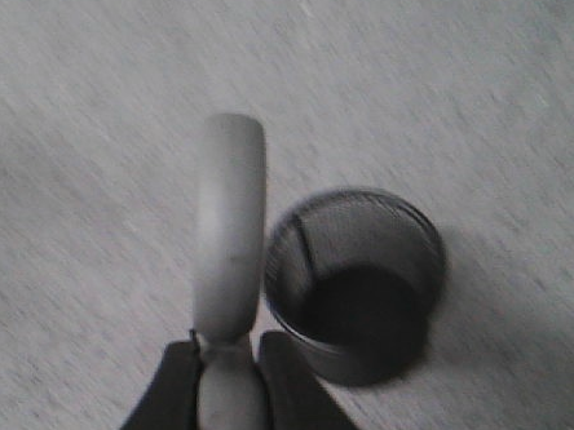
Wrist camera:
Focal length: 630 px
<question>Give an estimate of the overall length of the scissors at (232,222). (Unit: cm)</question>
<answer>3.6</answer>
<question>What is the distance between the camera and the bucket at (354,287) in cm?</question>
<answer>40.0</answer>
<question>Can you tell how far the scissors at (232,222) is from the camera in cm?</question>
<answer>9.5</answer>
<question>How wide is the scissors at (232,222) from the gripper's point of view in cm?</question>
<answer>1.0</answer>
